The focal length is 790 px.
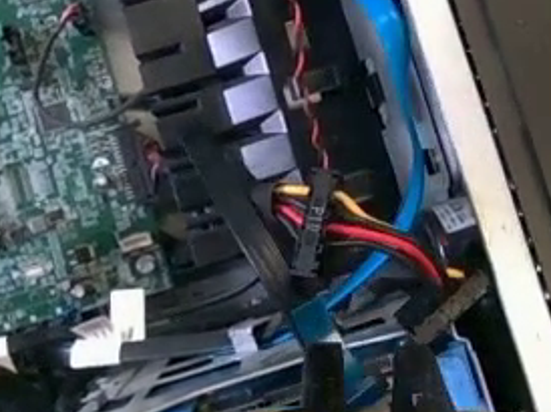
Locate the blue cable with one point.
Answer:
(393, 33)

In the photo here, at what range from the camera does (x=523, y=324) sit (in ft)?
0.65

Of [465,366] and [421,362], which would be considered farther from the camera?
[465,366]

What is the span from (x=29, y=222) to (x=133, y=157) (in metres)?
0.05

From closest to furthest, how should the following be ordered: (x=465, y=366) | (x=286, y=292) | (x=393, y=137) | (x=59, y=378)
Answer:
(x=286, y=292) → (x=465, y=366) → (x=393, y=137) → (x=59, y=378)

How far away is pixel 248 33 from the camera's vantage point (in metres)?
0.27

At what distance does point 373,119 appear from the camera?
0.868 ft

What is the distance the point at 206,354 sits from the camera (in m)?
0.28

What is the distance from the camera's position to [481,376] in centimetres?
21.0

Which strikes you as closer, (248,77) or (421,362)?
(421,362)

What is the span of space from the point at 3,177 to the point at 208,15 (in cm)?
13.2

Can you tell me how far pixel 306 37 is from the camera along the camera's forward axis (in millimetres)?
265

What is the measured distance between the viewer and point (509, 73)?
0.644 ft

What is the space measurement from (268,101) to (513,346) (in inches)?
4.66

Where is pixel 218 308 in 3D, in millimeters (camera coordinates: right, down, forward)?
(-22, 40, 317)

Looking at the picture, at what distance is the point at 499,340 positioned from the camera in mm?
205

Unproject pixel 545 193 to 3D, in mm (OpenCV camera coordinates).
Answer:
(69, -3, 197)

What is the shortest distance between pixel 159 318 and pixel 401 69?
0.452ft
